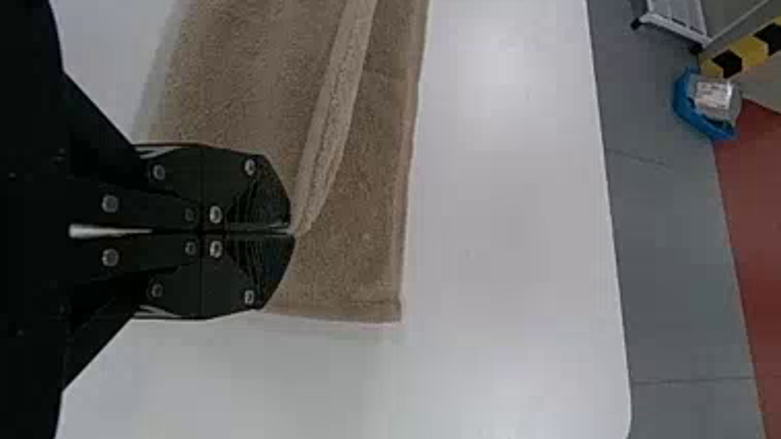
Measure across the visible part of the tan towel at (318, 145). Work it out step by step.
True size ≈ 16.8 cm
Edges: (153, 131), (410, 154)
Apparent size = sqrt((410 - 153)^2 + (154 - 131)^2) = 258 px
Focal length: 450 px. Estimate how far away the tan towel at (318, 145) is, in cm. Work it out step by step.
Depth = focal length * true size / apparent size = 450 * 16.8 / 258 = 29.3 cm
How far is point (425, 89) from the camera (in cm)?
37.1
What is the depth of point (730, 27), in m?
1.955
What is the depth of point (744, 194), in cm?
201.5
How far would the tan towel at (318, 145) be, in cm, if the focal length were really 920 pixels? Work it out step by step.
Depth = focal length * true size / apparent size = 920 * 16.8 / 258 = 59.9 cm
